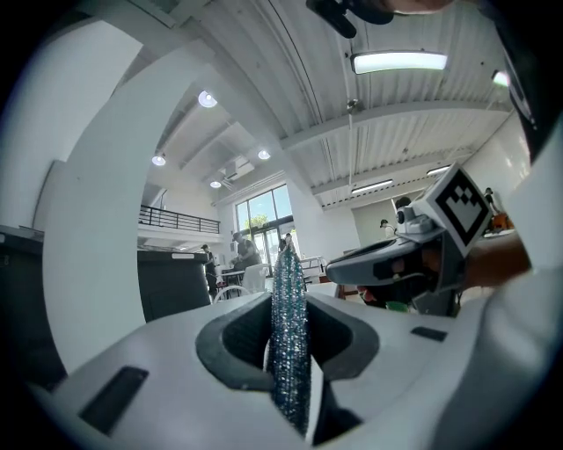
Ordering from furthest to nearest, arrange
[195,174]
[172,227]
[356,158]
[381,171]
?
[195,174] → [172,227] → [381,171] → [356,158]

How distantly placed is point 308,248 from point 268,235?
209.1 cm

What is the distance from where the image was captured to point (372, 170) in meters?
2.997

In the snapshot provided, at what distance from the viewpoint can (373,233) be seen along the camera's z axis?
4.326 meters

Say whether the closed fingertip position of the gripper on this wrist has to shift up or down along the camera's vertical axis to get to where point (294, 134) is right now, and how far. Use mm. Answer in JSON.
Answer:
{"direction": "up", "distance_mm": 1399}

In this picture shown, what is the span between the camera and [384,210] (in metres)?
4.279

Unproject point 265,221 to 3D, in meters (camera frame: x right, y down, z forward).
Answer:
(-0.873, -0.130, 6.463)

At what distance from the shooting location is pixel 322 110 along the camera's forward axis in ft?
4.591

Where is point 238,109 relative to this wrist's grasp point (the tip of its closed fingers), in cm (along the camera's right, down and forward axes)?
(-44.6, -119.7, 91.5)

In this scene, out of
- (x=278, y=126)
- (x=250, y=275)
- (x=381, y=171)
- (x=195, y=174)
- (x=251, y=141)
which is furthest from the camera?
(x=195, y=174)

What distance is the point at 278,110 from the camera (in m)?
1.363

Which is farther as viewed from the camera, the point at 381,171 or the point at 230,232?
the point at 230,232

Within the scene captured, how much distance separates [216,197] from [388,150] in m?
8.239

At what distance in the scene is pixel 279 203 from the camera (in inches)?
244.12

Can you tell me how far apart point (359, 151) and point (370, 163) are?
2.456ft

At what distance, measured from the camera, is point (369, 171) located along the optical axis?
3.041 meters

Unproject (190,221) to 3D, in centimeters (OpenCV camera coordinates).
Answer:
(-465.1, -8.7, 581.6)

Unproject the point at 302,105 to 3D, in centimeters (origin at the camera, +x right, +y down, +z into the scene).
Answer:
(24.7, -150.8, 133.0)

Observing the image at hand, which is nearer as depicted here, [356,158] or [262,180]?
[356,158]

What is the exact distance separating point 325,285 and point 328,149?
2.328m

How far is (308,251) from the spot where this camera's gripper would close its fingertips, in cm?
526.0

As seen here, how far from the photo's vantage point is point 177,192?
5130 mm

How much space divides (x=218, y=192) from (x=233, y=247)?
11.319ft

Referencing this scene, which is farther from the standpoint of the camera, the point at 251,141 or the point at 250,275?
the point at 251,141

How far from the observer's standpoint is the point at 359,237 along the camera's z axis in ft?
14.797

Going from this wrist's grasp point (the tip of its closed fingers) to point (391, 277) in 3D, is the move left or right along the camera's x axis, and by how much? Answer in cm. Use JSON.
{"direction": "right", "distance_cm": 9.6}

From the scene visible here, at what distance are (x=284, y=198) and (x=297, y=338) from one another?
242.60 inches
